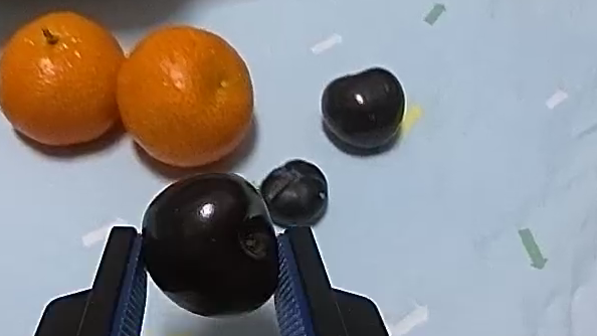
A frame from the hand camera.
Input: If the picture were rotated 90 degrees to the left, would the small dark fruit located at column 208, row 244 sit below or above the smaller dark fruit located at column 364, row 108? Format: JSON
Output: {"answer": "below"}
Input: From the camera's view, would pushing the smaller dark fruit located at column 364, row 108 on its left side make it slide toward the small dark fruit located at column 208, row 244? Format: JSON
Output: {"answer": "no"}
